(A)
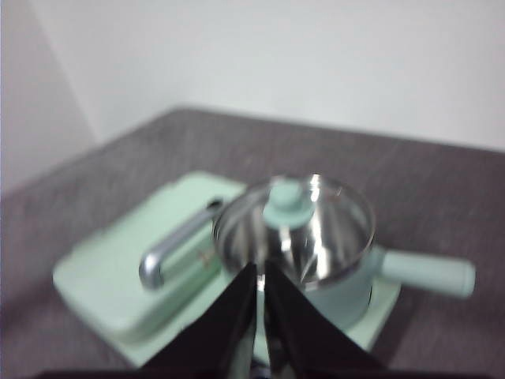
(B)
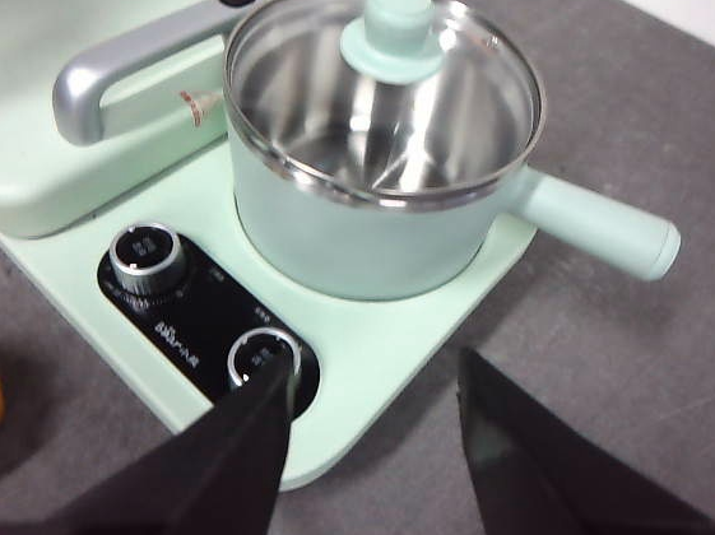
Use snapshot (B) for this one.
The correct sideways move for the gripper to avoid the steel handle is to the right.
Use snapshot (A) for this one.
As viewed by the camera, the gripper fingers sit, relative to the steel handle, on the right.
